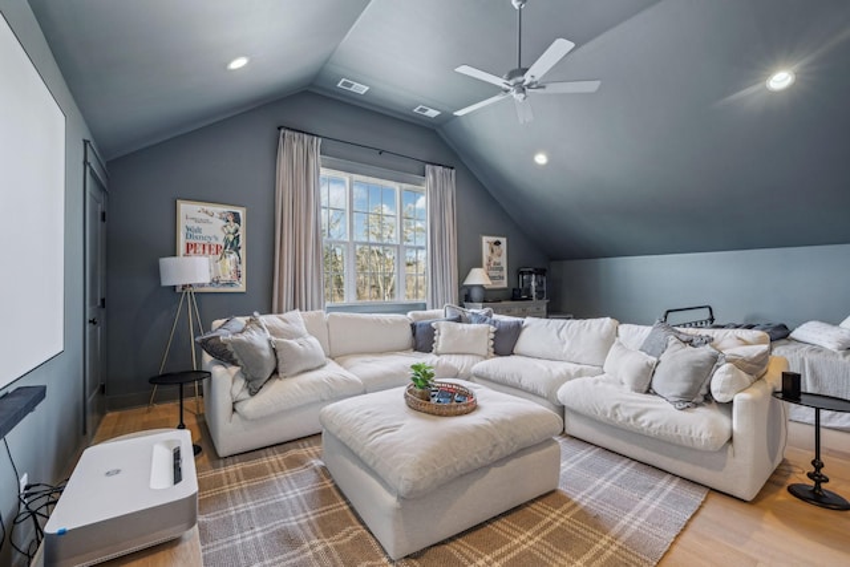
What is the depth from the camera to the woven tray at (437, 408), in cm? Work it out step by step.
Edge pixels: (404, 399), (476, 399)
Physical span across the view: about 38.8 cm
Span in the image = 476 - 404 = 72 px
Focal length: about 390 px
Distance from the camera = focal length * physical span / span in the image = 390 * 38.8 / 72 = 210.2 cm
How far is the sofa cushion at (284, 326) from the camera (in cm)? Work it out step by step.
Edge pixels: (265, 327), (305, 322)
Physical span across the view: about 34.6 cm
Span in the image = sqrt((305 - 265)^2 + (327 - 322)^2) = 40 px
Distance from the camera = focal length * physical span / span in the image = 390 * 34.6 / 40 = 337.4 cm
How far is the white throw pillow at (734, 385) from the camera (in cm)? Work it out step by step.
Edge pixels: (712, 399), (746, 372)
Physical span across the view: about 23.6 cm
Span in the image = sqrt((746 - 712)^2 + (399 - 372)^2) = 43 px
Distance from the camera = focal length * physical span / span in the image = 390 * 23.6 / 43 = 214.0 cm
